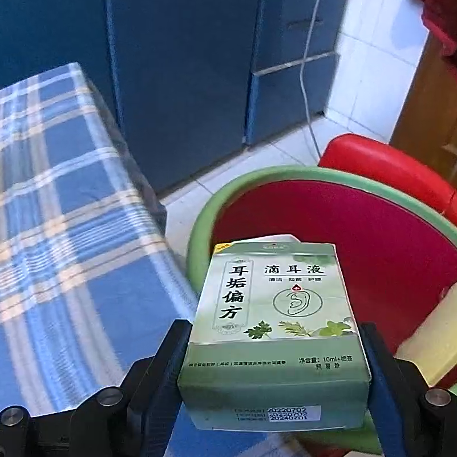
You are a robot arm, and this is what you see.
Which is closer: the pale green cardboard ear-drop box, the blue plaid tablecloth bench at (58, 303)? the pale green cardboard ear-drop box
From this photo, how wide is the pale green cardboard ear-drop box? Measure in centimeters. 5.3 centimetres
